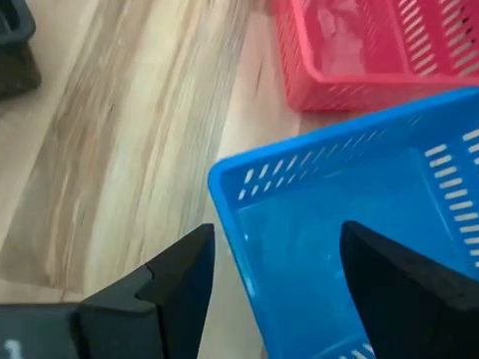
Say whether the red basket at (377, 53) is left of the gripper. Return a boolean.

false

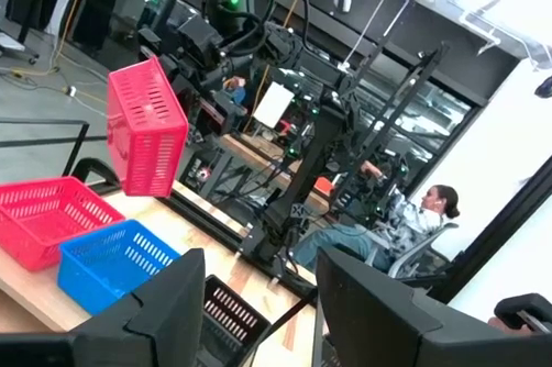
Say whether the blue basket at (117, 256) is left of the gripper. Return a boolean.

true

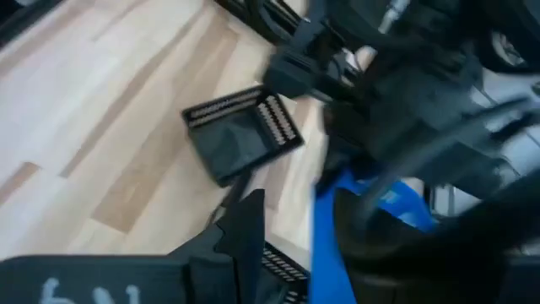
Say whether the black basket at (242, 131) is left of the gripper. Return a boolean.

true

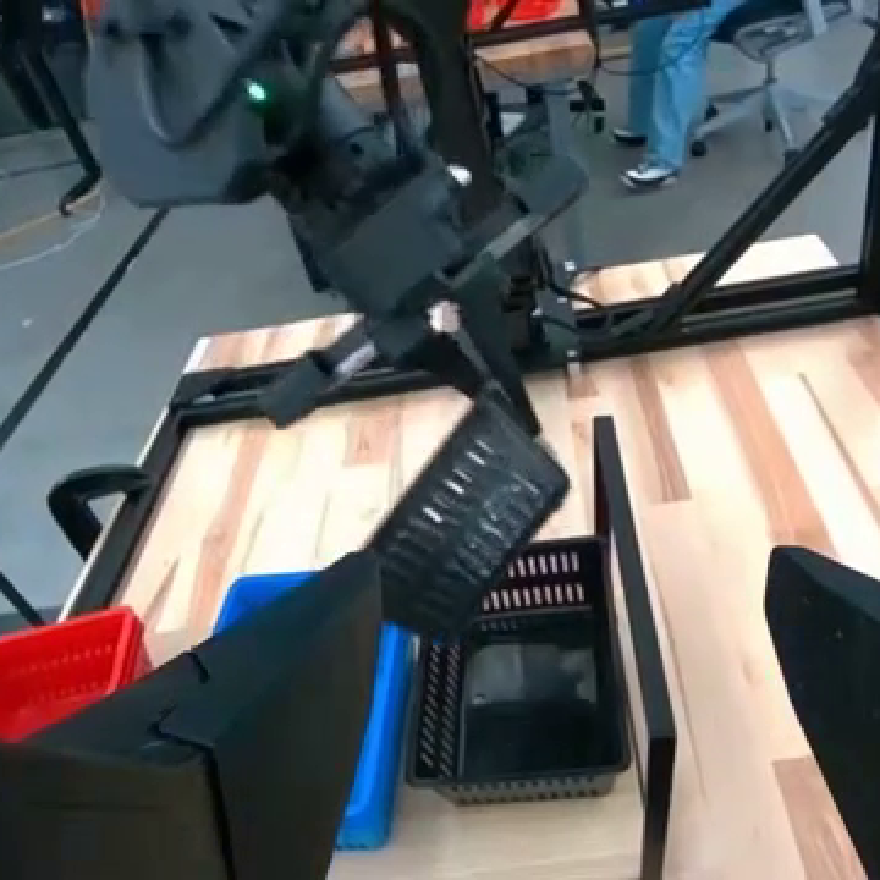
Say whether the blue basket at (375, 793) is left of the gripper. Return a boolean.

true

